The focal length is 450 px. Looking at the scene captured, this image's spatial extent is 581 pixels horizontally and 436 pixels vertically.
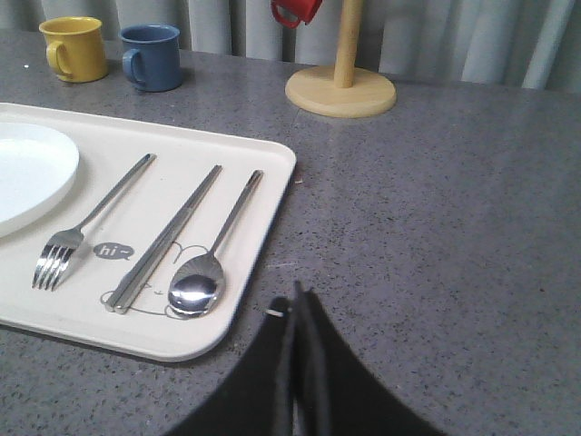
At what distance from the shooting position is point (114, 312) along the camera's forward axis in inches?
11.93

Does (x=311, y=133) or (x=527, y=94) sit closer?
(x=311, y=133)

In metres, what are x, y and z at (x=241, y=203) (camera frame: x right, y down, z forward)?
(-0.040, -0.003, 0.392)

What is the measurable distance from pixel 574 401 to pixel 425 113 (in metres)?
0.38

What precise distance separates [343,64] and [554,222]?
0.31 metres

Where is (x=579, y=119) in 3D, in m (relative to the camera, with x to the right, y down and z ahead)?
(0.366, -0.110, 0.566)

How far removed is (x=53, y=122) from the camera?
1.654 ft

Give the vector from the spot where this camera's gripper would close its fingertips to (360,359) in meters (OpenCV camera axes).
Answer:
(0.043, 0.063, 0.166)

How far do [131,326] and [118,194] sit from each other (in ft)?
0.50

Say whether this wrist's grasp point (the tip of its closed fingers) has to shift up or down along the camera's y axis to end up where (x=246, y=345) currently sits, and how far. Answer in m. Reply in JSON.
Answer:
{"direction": "down", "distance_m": 0.057}

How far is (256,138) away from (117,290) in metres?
0.24

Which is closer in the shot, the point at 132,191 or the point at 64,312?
the point at 64,312

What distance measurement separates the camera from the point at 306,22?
547mm

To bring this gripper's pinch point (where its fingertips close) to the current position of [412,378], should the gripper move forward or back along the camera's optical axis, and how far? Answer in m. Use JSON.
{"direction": "forward", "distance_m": 0.157}

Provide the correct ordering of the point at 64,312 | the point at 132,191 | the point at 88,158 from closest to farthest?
the point at 64,312 < the point at 132,191 < the point at 88,158

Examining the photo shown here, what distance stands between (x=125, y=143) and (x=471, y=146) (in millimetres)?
377

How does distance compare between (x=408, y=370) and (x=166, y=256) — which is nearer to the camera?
(x=408, y=370)

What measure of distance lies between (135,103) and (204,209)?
0.24 metres

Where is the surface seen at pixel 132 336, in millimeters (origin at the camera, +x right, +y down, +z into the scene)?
(-100, 82, 288)

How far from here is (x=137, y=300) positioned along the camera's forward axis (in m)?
0.31

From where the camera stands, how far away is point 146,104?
0.56m

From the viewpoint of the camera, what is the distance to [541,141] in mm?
517

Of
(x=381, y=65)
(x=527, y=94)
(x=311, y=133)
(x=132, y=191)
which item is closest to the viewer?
(x=132, y=191)

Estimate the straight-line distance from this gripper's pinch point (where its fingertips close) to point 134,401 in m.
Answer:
0.18

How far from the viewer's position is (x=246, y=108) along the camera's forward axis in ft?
1.83

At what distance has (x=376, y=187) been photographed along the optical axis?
0.43 metres

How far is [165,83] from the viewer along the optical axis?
0.58 m
